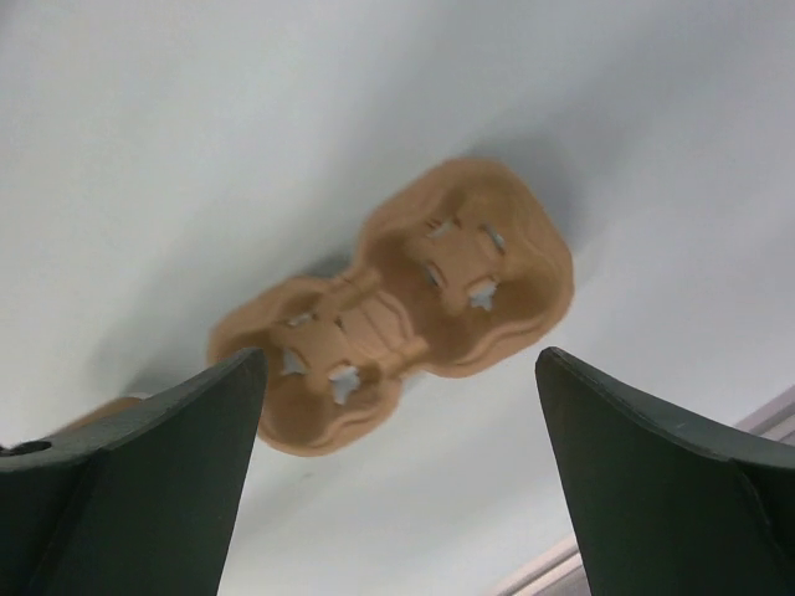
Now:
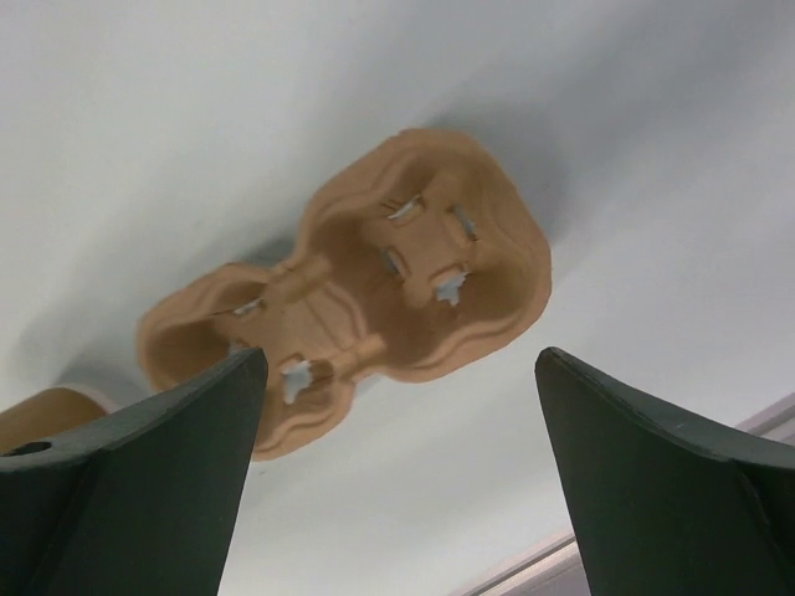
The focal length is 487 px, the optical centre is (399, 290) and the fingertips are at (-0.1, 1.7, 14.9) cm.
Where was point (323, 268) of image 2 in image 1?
[375, 279]
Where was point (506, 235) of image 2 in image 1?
[534, 247]
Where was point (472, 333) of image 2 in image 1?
[505, 332]
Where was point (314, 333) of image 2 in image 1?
[367, 336]
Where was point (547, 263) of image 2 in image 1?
[569, 270]
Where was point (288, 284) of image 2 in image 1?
[343, 294]
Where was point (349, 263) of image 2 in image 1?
[397, 275]
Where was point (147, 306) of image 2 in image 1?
[218, 316]
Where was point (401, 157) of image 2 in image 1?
[444, 182]
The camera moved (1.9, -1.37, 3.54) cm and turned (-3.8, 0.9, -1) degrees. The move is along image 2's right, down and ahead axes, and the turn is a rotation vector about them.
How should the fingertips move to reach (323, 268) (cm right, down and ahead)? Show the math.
In image 1: (375, 279)
Lens distortion: small
Without the rotation = (375, 279) rotated by (3.8, -0.9, 1) degrees = (368, 246)
Parallax in x = 368 - 323 = 45 px
Pixels from centre = 368 - 399 = -31 px
Depth = (focal length * move right - pixels from centre * move ahead) / parallax = (487 * 1.9 - (-31) * 3.54) / 45 = (925.3 - (-109.74)) / 45 = 1035.04 / 45 = 23.0 cm
Right of the camera = (x - centre x) * depth / focal length = (323 - 399) * 23.0 / 487 = -3.6 cm
Down from the camera = (y - centre y) * depth / focal length = (268 - 290) * 23.0 / 487 = -1.0 cm
From the fingertips = (right, down, depth) - fingertips = (-3.6, -1.0, 23.0) - (-0.1, 1.7, 14.9) = (-3.5, -2.7, 8.1) cm
Between the fingers? no
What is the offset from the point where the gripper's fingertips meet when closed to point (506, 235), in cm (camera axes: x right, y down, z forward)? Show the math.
In image 1: (534, 247)
Lens distortion: small
Without the rotation = (534, 247) rotated by (3.8, -0.9, 1) degrees = (528, 217)
Parallax in x = 528 - 506 = 22 px
Pixels from centre = 528 - 399 = 129 px
Depth = (focal length * move right - pixels from centre * move ahead) / parallax = (487 * 1.9 - 129 * 3.54) / 22 = (925.3 - 456.66) / 22 = 468.64 / 22 = 21.3 cm
Right of the camera = (x - centre x) * depth / focal length = (506 - 399) * 21.3 / 487 = 4.7 cm
Down from the camera = (y - centre y) * depth / focal length = (235 - 290) * 21.3 / 487 = -2.4 cm
From the fingertips = (right, down, depth) - fingertips = (4.7, -2.4, 21.3) - (-0.1, 1.7, 14.9) = (4.8, -4.1, 6.4) cm
Between the fingers? no
